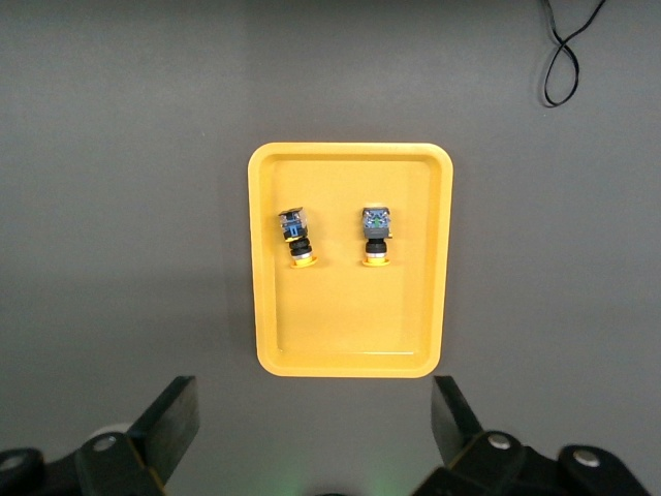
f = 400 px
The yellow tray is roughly 261 mm across.
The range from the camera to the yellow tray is 591 mm.
